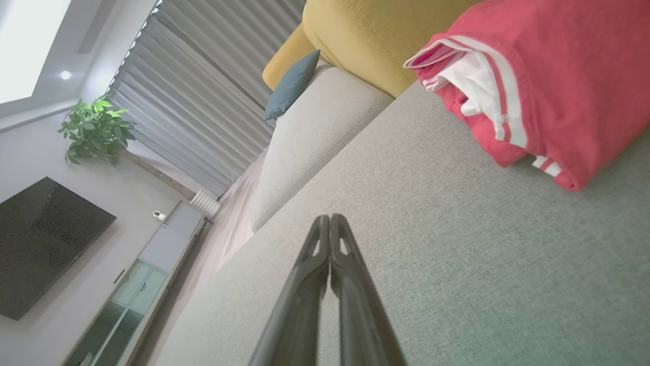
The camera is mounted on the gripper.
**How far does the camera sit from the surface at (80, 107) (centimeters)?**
289.0 cm

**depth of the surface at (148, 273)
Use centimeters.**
220.2 cm

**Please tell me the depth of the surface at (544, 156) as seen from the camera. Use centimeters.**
15.3 cm

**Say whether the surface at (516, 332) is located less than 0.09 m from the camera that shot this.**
No

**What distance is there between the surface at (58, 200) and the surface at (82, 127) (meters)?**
0.873 m

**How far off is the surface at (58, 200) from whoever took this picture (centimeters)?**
233.4 cm

